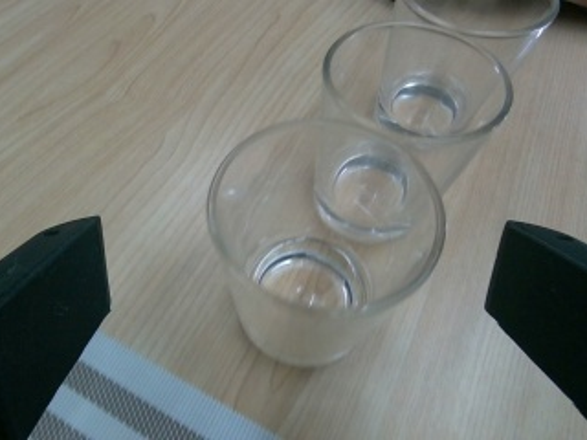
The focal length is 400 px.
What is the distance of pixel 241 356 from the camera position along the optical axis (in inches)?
7.10

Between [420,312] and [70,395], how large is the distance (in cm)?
16.5

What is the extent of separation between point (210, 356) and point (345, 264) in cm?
7.8

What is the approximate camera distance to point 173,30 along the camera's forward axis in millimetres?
310

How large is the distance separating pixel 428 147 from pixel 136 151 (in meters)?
0.175

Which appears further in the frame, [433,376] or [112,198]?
[112,198]

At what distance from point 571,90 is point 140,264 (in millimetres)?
309

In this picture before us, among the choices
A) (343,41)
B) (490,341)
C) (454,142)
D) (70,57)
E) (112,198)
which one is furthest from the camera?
(70,57)

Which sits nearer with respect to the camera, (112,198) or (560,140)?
(112,198)

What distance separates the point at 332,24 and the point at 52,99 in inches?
8.65

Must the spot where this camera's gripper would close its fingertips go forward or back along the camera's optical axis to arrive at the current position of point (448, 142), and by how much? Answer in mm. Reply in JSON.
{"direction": "forward", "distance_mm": 29}

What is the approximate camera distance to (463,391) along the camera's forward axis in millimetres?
180

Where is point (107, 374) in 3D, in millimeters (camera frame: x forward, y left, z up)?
(171, 83, -69)

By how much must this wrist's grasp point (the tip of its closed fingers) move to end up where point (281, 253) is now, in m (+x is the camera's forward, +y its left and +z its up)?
(0.089, 0.006, -0.010)

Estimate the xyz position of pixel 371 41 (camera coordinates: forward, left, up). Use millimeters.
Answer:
(181, -34, 80)

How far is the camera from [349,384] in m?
0.178

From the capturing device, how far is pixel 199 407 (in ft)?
0.549

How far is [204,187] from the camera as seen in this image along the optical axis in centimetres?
23.0

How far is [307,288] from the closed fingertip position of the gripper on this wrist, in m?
0.086

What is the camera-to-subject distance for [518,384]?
7.23 inches

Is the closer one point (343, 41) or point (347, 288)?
point (343, 41)

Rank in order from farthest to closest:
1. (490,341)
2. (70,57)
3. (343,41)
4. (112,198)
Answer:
(70,57) > (112,198) > (490,341) > (343,41)

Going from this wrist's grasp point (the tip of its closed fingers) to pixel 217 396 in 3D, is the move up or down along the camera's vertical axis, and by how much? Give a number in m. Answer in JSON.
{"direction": "down", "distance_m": 0.070}

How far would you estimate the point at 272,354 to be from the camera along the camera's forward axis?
0.176 m

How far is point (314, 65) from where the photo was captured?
0.965 ft

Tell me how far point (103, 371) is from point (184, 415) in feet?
0.138

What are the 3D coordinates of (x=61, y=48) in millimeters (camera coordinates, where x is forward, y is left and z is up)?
(292, 179, 133)
